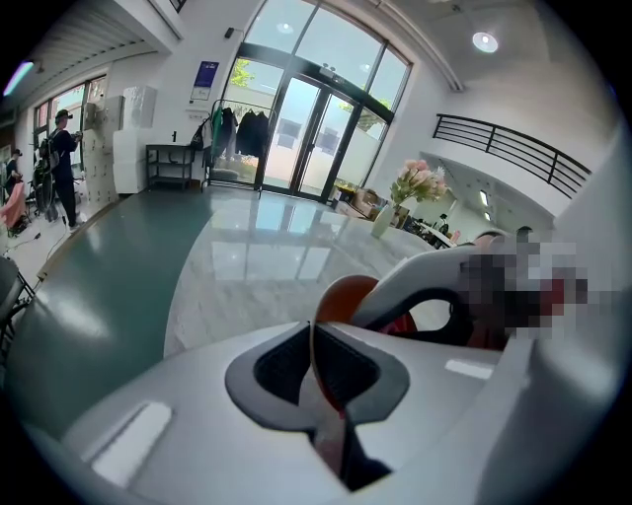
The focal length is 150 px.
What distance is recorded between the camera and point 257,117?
5.915 ft

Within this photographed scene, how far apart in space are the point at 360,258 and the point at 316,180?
3.286m

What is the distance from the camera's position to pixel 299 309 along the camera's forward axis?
188 millimetres

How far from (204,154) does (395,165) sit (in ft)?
13.488

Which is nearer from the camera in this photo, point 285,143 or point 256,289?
point 256,289

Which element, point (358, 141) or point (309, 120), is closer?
point (309, 120)

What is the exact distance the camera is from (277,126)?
2.283 m

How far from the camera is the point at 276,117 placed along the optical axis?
2.132 metres

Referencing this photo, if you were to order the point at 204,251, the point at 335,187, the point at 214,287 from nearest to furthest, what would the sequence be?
the point at 214,287 < the point at 204,251 < the point at 335,187

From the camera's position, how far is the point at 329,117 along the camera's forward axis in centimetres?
242.9

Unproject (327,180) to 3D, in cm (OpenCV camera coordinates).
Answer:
(37.6, -158.7, 329.2)

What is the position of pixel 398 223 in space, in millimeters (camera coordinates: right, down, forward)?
(2381, -701, 3717)

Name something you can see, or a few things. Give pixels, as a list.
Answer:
- brown-orange bowl (343, 295)

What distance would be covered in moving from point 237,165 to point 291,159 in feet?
3.550

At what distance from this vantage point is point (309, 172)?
305.8 centimetres

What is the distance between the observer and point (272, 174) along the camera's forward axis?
281.6 cm

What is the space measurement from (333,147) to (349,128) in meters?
0.549

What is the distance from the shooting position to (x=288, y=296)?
201 mm
